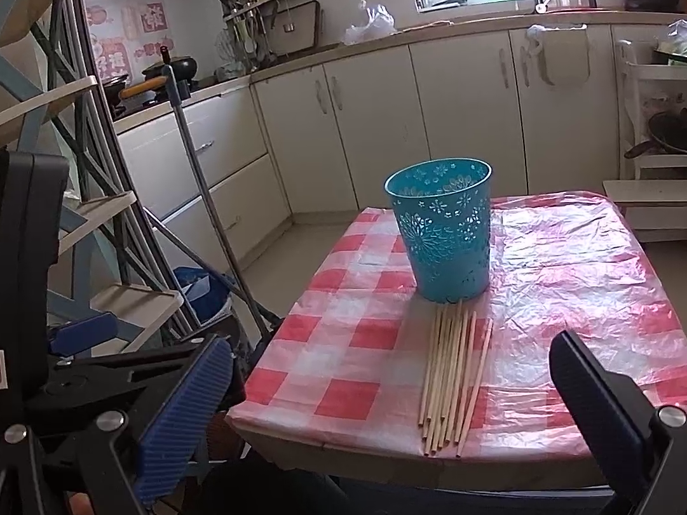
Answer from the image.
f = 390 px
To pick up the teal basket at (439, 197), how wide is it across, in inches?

4.3 in

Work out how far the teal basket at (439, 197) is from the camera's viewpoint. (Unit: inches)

16.6 in

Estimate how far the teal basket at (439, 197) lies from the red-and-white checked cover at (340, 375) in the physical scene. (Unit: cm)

22.6 cm

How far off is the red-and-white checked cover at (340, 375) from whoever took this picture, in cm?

41.5 cm

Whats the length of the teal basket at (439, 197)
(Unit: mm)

193 mm

